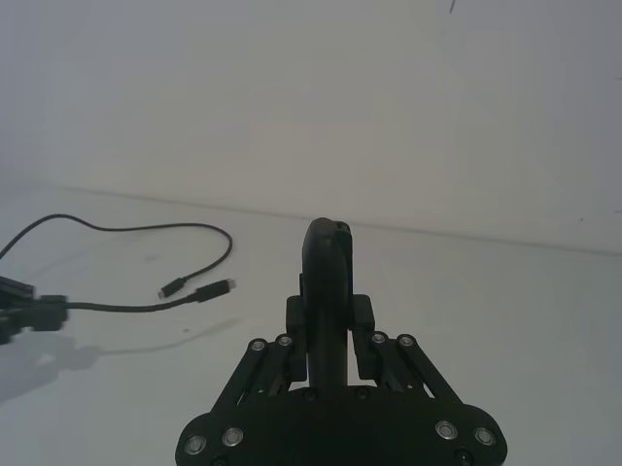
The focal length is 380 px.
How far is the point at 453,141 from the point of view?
25.58 inches

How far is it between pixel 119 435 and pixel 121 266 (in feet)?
0.959

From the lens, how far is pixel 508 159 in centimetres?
64.7

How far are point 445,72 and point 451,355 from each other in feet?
1.407

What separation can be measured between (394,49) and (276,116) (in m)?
0.228

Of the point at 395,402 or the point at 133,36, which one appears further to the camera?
the point at 133,36

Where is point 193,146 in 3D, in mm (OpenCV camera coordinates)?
(-235, -172, 754)

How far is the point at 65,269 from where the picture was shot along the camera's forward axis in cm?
58.8

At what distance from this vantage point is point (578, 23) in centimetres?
53.7

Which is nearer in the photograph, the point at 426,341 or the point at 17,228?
the point at 426,341

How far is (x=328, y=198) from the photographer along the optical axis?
0.752 m

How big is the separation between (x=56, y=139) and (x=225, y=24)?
1.533 feet

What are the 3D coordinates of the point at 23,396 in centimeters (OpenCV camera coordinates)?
(-31.1, 17.6, 40.7)

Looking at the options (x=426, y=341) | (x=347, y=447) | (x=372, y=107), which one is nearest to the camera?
(x=347, y=447)

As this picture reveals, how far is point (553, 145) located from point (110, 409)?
72.9 centimetres

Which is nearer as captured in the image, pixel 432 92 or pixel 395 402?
pixel 395 402

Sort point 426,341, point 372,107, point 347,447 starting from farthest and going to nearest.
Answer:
point 372,107 → point 426,341 → point 347,447

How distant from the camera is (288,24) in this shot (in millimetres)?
612

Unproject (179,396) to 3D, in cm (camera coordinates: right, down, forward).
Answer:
(-14.6, 17.9, 41.3)

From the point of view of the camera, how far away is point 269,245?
2.209 ft

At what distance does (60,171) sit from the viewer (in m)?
0.854

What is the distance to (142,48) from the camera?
0.681 m

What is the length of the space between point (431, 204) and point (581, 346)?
32.5 centimetres
